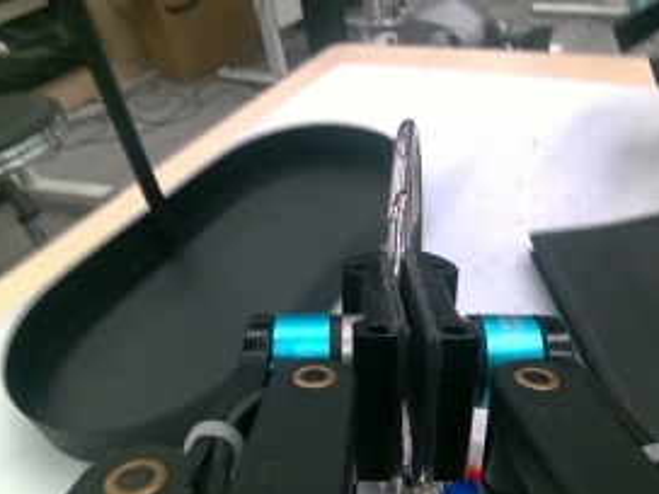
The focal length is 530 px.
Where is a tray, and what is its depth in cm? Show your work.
Position in the image: (202, 301)
Edge pixels: (42, 428), (376, 132)
Apparent span = √((376 − 42)² + (428 − 132)²) = 446 px
Actual span ≈ 29.2 cm
Depth = focal length × actual span / apparent span = 530 × 29.2 / 446 = 34.7 cm
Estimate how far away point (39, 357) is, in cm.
29.8
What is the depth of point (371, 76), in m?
0.560
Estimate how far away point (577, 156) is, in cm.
39.1
